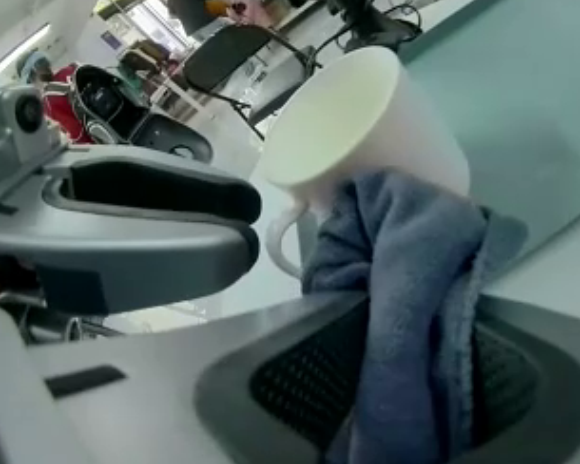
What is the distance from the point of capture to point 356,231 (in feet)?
0.373

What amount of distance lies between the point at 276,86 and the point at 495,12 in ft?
4.037

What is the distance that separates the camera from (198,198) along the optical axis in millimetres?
143

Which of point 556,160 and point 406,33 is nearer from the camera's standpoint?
point 556,160

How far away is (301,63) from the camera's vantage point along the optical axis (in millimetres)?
1086

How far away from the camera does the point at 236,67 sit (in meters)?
1.095

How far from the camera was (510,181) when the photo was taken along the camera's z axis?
0.126 m

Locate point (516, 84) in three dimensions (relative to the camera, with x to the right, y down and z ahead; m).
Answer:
(0.154, -0.098, 0.139)

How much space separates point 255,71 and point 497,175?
3538 mm

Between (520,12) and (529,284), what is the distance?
0.250 meters

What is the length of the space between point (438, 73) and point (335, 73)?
14.2 cm

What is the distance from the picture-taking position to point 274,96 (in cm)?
123.0

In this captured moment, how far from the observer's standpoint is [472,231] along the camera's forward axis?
80mm

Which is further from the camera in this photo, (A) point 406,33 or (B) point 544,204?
(A) point 406,33

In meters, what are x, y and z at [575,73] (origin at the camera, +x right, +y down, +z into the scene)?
(0.180, -0.095, 0.104)

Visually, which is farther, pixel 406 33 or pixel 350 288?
pixel 406 33

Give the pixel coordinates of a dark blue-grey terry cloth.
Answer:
(415, 236)

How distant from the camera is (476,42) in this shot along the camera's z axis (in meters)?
0.181
